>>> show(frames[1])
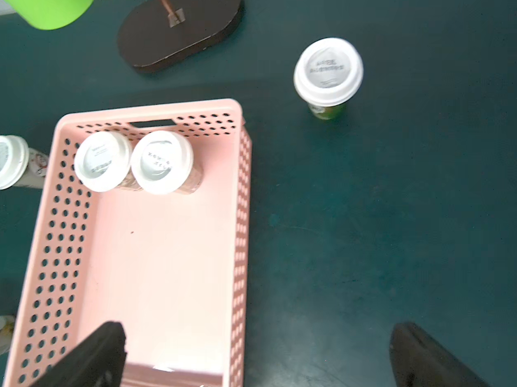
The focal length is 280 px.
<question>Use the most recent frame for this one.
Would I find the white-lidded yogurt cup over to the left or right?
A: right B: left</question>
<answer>B</answer>
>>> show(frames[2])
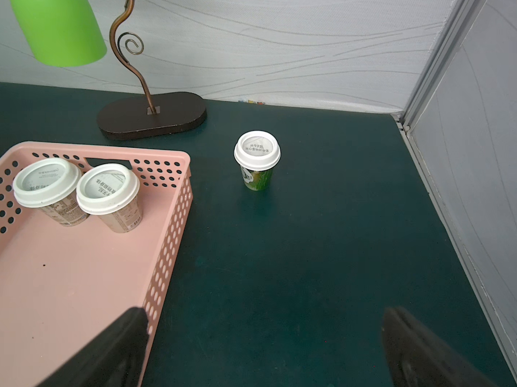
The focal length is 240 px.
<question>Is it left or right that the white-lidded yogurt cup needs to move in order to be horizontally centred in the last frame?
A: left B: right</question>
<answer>B</answer>
